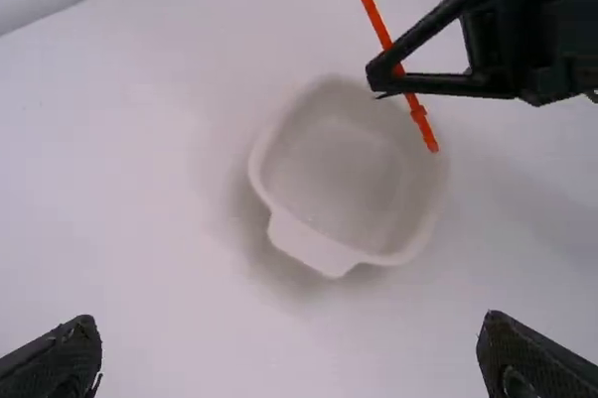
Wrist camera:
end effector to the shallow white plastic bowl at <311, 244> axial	13.6 cm.
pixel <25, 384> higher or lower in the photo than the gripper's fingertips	Lower.
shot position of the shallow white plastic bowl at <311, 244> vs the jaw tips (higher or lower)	Higher.
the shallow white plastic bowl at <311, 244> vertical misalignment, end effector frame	6.4 cm down.
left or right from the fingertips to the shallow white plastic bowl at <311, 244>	Right.
